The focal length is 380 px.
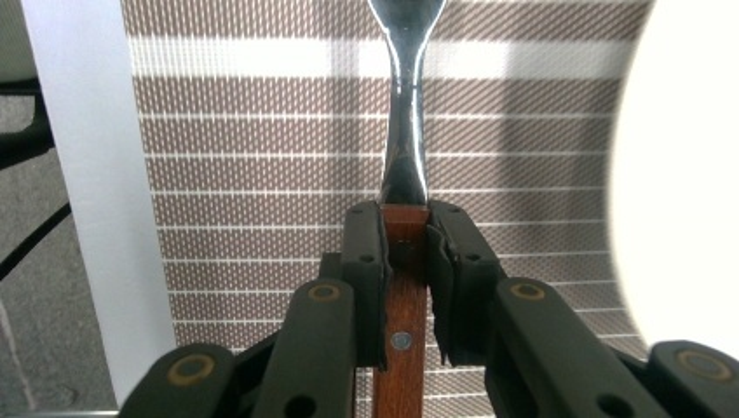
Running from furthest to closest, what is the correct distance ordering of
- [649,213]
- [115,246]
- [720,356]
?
1. [115,246]
2. [649,213]
3. [720,356]

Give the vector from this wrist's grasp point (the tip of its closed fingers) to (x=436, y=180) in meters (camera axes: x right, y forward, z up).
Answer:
(0.015, 0.021, 0.017)

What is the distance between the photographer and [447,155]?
5.17 inches

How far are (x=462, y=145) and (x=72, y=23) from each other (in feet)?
0.416

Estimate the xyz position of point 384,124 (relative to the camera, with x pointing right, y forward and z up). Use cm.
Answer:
(0.5, 12.6, 2.8)

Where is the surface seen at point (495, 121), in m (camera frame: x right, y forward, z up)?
(0.043, 0.128, 0.030)

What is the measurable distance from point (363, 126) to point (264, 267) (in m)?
0.064

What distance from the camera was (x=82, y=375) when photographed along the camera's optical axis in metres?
0.886

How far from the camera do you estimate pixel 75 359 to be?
872mm

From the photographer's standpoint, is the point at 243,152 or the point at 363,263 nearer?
the point at 363,263

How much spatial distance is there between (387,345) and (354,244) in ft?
0.101

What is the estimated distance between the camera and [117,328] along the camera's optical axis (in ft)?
0.485

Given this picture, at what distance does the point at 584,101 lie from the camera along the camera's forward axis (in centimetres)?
12.8

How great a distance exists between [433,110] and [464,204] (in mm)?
36

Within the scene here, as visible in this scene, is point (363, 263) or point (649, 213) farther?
point (649, 213)

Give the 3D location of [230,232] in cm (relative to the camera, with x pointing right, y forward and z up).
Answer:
(-5.0, 13.6, -0.9)

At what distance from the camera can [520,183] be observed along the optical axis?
136mm

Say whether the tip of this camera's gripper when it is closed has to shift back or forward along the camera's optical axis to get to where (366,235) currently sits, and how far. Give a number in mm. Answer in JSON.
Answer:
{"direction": "back", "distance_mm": 30}

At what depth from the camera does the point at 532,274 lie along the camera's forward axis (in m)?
0.147

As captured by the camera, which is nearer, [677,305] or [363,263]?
[363,263]

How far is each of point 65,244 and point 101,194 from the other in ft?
2.785

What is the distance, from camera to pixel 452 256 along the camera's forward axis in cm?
7.7

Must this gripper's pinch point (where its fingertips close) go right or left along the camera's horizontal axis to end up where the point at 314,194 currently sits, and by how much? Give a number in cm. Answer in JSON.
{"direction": "left", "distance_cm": 2.8}

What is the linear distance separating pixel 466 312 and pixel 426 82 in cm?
7.8

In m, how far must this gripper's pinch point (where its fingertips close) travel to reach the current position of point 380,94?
0.045

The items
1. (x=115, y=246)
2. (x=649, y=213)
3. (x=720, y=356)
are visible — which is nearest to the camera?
(x=720, y=356)

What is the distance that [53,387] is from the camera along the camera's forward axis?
89.3 centimetres
